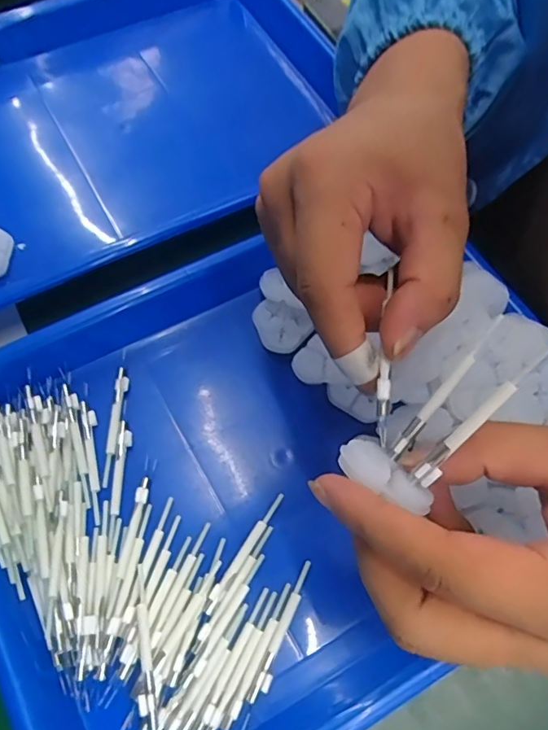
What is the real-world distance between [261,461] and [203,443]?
35mm

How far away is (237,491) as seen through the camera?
10.63 inches

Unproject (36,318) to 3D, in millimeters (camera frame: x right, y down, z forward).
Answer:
(-152, -27, 316)

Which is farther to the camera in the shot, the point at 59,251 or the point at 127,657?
the point at 59,251

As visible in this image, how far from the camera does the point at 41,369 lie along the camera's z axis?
28.3cm

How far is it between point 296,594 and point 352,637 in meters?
0.034

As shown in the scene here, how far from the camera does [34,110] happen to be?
39.2 centimetres

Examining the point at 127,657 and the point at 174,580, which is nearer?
the point at 127,657

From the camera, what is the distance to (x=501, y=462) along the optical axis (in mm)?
180

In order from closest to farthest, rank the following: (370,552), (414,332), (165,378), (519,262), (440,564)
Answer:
1. (440,564)
2. (370,552)
3. (414,332)
4. (165,378)
5. (519,262)

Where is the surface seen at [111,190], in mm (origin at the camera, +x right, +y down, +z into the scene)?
(-118, -122, 369)

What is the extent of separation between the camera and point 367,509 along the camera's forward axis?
170 millimetres

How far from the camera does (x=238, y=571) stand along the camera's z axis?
0.807 ft

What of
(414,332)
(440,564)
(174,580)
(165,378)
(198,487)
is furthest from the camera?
(165,378)

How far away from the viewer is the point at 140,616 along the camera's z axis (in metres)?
0.230

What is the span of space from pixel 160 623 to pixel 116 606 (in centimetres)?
2.3

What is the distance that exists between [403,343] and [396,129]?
0.087 metres

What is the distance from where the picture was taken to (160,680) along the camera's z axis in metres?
0.218

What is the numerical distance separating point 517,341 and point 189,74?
34.6 cm

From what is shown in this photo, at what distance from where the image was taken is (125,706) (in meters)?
0.214

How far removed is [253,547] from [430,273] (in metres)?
0.156

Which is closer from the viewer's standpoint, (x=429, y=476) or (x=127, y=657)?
(x=429, y=476)

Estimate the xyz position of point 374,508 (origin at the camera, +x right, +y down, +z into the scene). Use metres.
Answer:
(0.033, 0.050, 0.169)
